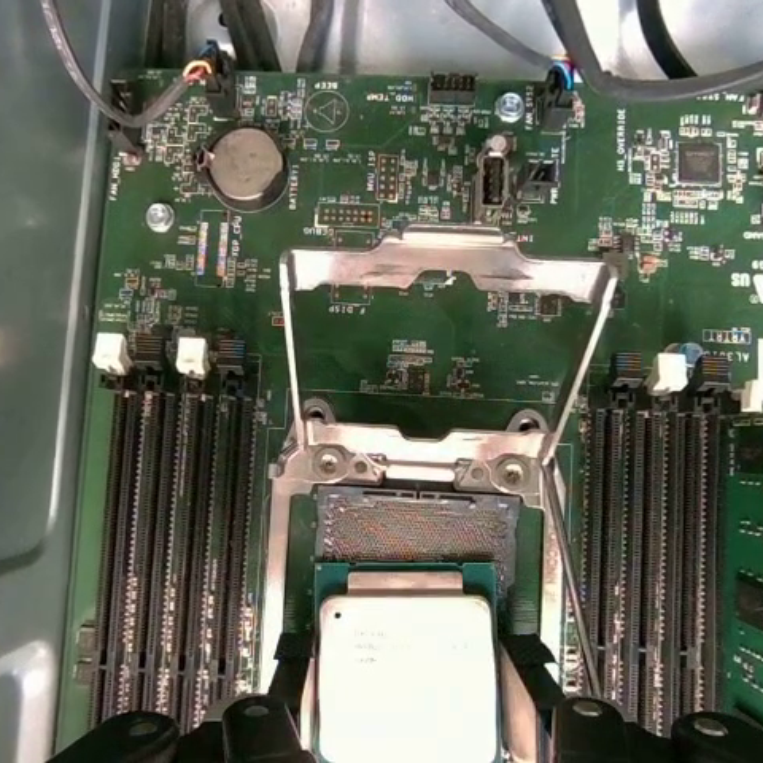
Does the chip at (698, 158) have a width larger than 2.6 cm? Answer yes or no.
No.
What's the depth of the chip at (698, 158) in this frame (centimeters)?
Roughly 16.9 cm from the viewpoint.
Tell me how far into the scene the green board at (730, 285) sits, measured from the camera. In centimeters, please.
Roughly 16.6 cm.
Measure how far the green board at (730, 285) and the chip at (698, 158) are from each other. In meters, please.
Roughly 0.036 m in a straight line.
